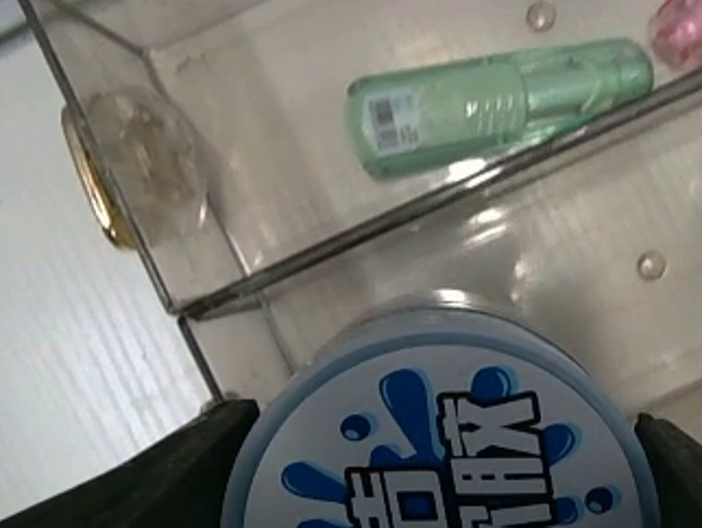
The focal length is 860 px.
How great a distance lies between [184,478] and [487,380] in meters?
0.041

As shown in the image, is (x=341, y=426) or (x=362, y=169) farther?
(x=362, y=169)

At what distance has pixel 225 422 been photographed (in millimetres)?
137

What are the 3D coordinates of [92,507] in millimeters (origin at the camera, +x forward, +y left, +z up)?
(101, 29, -28)

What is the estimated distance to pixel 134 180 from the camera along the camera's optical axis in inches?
8.09

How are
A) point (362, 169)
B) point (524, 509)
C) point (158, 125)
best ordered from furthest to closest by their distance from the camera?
point (362, 169)
point (158, 125)
point (524, 509)

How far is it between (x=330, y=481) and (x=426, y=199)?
89 mm

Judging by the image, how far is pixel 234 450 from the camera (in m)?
0.132

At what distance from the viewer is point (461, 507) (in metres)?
0.115

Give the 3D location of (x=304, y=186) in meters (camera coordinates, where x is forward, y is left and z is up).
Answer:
(0.256, 0.013, 0.022)

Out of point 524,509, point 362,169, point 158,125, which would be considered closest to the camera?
point 524,509

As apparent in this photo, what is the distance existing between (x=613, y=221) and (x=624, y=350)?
38 millimetres

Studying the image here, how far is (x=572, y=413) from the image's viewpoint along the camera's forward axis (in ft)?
0.369

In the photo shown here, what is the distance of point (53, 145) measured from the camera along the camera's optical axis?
10.53 inches

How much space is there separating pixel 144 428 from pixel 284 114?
0.102 m

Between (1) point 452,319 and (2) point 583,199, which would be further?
(2) point 583,199

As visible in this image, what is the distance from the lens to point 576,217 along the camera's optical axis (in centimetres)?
24.5

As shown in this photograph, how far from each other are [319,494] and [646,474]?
0.046 meters

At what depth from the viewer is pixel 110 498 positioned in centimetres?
10.3

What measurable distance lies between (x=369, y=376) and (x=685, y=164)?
16.2cm

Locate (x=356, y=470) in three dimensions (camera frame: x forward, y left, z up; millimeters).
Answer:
(117, -1, -28)

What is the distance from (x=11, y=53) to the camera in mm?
269

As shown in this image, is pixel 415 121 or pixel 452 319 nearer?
pixel 452 319
